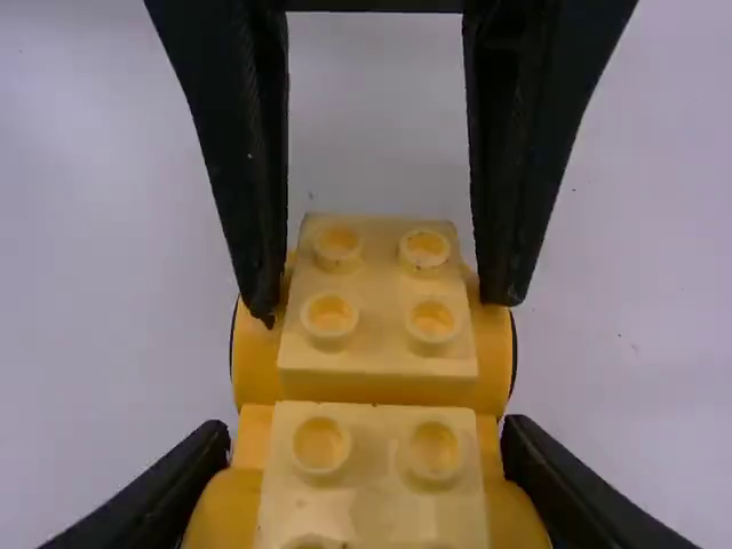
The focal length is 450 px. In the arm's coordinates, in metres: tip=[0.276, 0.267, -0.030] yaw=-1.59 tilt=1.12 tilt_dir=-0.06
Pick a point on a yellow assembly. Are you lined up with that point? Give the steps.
Yellow assembly: pixel (380, 355)
Going straight down, the gripper lands at: (370, 444)
Gap right in the picture: about -0.001 m
Gap up in the picture: about 0.004 m
Picture right, in the arm's axes = (cos(yaw), sin(yaw)) = (cos(-1.59), sin(-1.59)) = (-0.019, -1.000)
Picture up, in the arm's axes = (-sin(yaw), cos(yaw)) = (1.000, -0.019)
Move = gap right * picture right + gap up * picture up = -0.001 * (-0.019, -1.000) + 0.004 * (1.000, -0.019) = (0.004, 0.001) m
Target = tip + move = (0.276, 0.267) + (0.004, 0.001) = (0.280, 0.268) m
Distance to move = sqrt(0.004^2 + 0.001^2) = 0.004 m
Lined up (within 0.02 m)? 0.004 < 0.02, so yes
